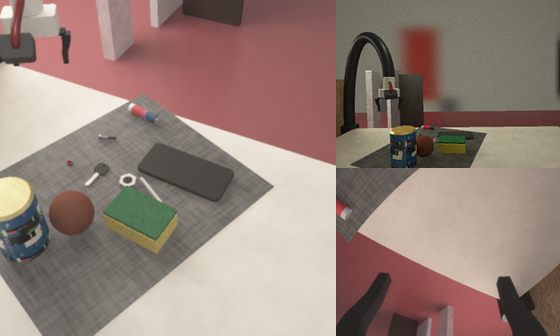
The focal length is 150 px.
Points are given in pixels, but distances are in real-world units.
Question: How far off is the point at (422, 284) from the point at (539, 210)?
Answer: About 1.464 metres

Question: Tell me the distance from the camera to the point at (368, 224).
Answer: About 0.202 metres

Question: Tell me the distance from the camera to the point at (351, 248).
Answer: About 1.280 metres

Question: Please report the distance between the lens and the point at (500, 235).
Answer: About 0.204 metres

Question: How far is the point at (336, 177) from where the picture was taken?
Answer: About 0.155 metres

Question: Checking: how far is the point at (422, 284) from my camera right now?
Answer: About 1.522 metres

Question: What's the range from the camera to the point at (421, 266)?
Answer: About 1.367 metres

Question: Say the depth of the point at (539, 210).
Answer: About 0.176 metres

